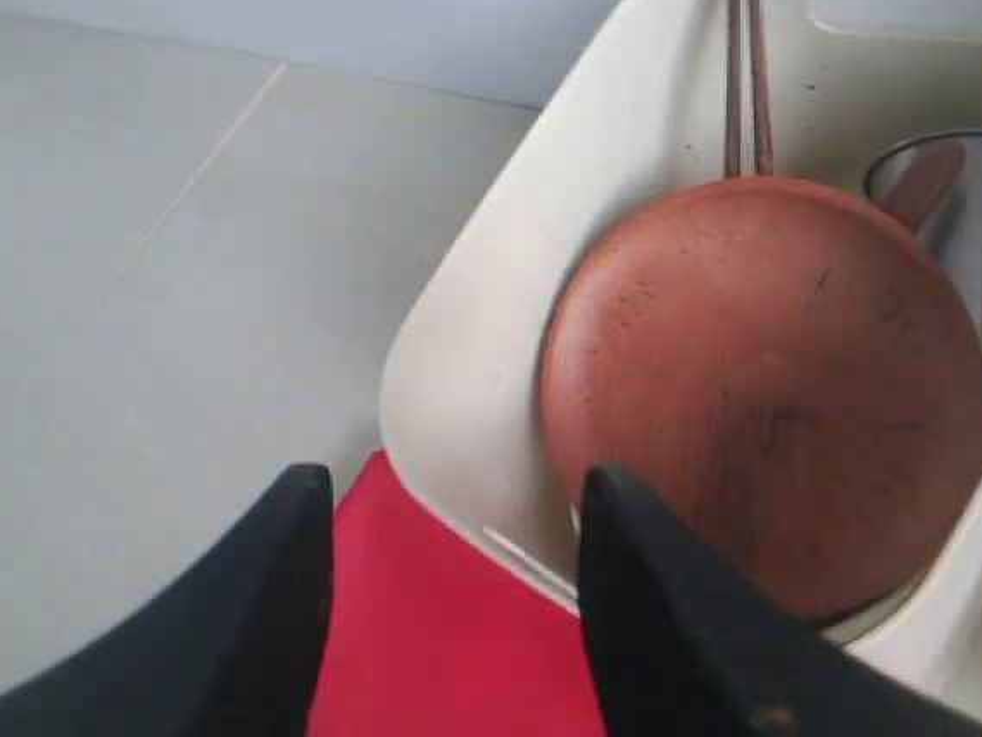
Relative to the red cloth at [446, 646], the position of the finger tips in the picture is higher.
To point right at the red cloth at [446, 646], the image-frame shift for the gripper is down.
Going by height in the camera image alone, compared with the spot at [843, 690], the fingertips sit higher.
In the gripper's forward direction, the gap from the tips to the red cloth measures 0.194m.
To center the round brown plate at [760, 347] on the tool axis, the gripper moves 0.107m right and 0.049m down.
